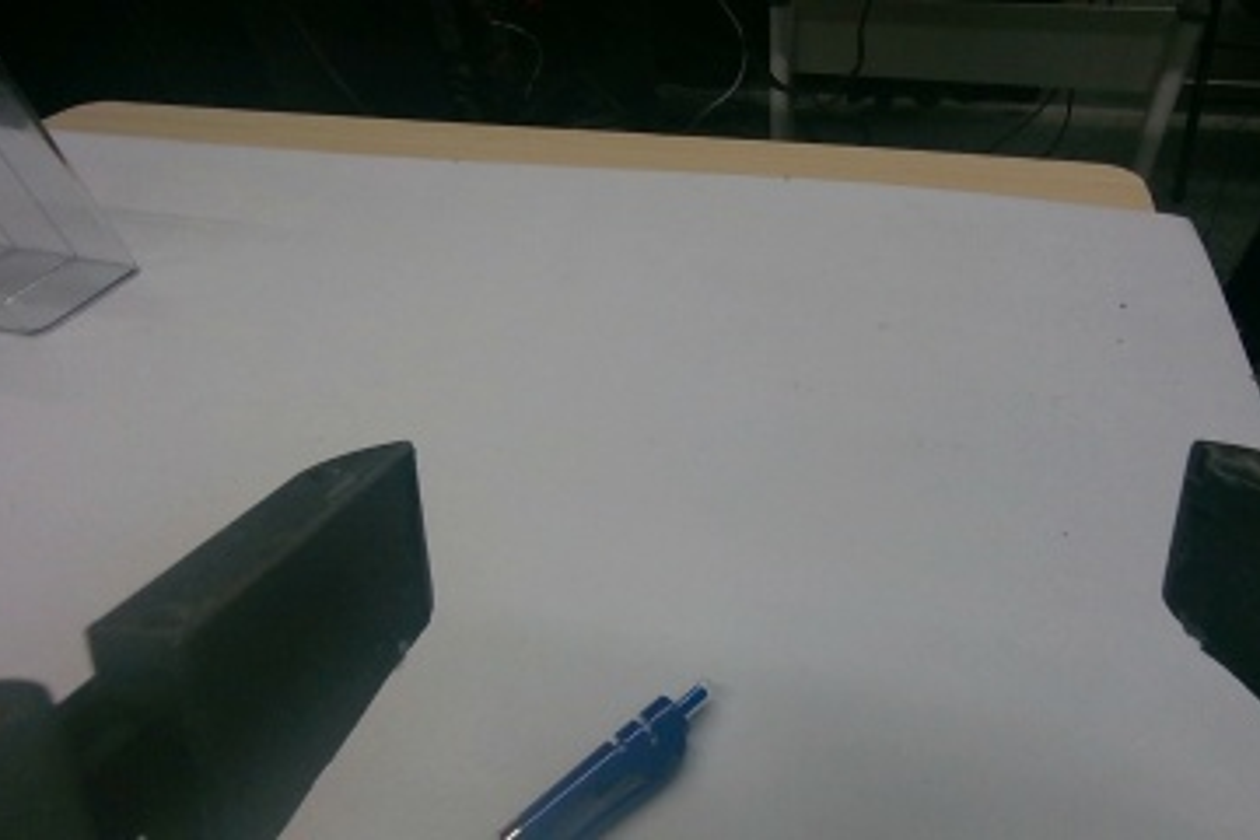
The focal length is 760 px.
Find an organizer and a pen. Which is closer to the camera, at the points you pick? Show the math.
Organizer: at (33, 229), depth ≈ 31.9 cm
Pen: at (617, 775), depth ≈ 18.0 cm
Compare the depths: 18.0 < 31.9
Closer: pen
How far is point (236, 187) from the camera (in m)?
0.441
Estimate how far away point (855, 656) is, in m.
0.209
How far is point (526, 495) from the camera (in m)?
0.257
